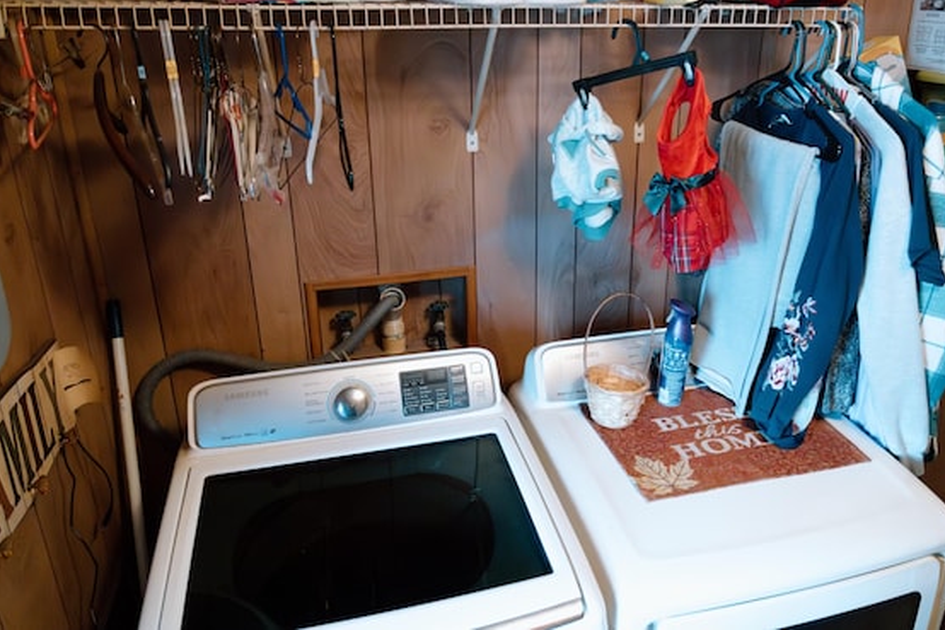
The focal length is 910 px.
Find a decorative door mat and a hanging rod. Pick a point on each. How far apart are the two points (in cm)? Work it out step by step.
Decorative door mat: at (712, 448), depth ≈ 207.8 cm
Hanging rod: at (396, 12), depth ≈ 182.2 cm
Difference in the image plane ≈ 114.8 cm
Depth difference = 207.8 - 182.2 = 25.6 cm
Distance = √(difference in the image plane² + depth difference²) = √(114.8² + 25.6²) = 117.6 cm
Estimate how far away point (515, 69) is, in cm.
226.6
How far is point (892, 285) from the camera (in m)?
2.00
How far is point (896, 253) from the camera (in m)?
1.98
